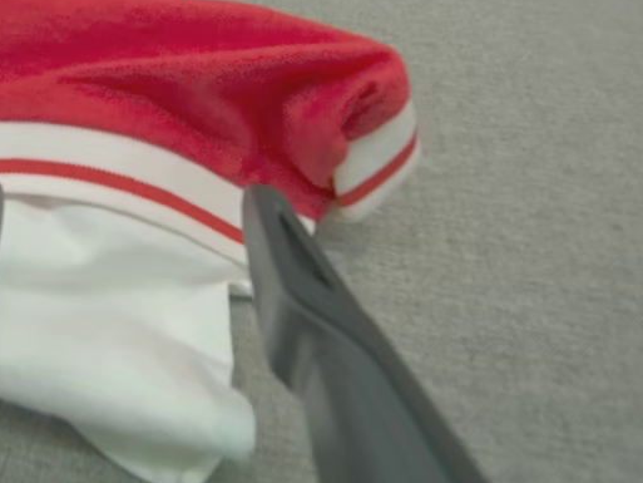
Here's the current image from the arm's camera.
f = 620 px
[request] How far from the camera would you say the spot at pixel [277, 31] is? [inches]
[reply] 5.3 in
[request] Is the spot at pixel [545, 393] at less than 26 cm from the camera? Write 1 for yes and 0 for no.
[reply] 1
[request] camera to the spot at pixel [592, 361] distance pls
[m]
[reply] 0.167 m
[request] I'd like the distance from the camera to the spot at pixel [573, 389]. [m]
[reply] 0.161 m
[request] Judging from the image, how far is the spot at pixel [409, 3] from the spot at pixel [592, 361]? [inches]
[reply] 6.4 in
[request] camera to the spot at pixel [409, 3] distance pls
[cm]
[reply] 26.8 cm
